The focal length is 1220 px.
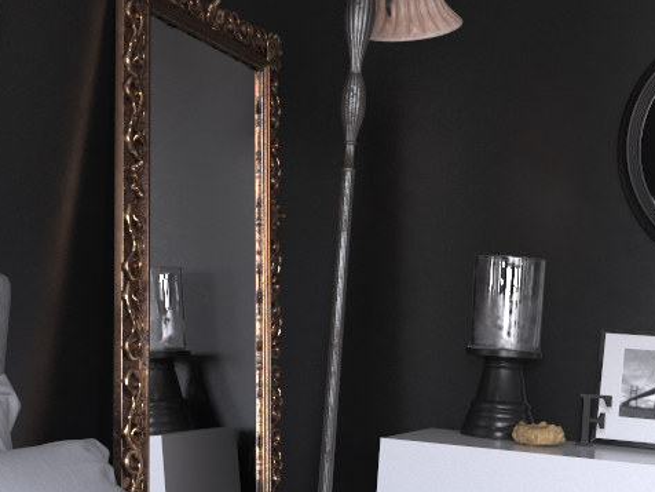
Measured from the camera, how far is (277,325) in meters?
4.07

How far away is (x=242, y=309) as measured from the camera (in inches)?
153

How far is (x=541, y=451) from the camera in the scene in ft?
12.4

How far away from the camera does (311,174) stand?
4.64m

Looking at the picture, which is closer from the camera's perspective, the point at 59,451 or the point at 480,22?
the point at 59,451

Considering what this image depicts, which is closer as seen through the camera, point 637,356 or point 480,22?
point 637,356

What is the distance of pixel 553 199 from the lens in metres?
4.39

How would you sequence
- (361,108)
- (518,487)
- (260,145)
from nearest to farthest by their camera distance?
(361,108) → (518,487) → (260,145)

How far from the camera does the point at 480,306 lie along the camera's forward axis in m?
4.17

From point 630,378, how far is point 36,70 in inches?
90.1

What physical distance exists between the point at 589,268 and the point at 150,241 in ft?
5.63

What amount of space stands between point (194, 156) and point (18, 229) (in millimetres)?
777

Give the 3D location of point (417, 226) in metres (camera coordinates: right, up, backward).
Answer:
(0.34, 0.07, -4.57)

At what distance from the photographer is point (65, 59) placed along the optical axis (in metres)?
3.12

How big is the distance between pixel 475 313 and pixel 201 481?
1.16 metres

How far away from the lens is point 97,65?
325 cm

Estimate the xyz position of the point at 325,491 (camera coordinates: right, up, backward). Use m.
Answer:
(0.00, -0.62, -3.07)

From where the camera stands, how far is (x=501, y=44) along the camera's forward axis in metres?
4.51

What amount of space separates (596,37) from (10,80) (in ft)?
7.51

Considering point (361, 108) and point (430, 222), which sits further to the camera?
point (430, 222)

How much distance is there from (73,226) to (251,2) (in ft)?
4.09

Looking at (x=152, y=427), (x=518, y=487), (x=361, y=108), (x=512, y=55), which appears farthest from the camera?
(x=512, y=55)

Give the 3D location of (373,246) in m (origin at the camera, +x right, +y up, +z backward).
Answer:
(0.18, 0.00, -4.63)
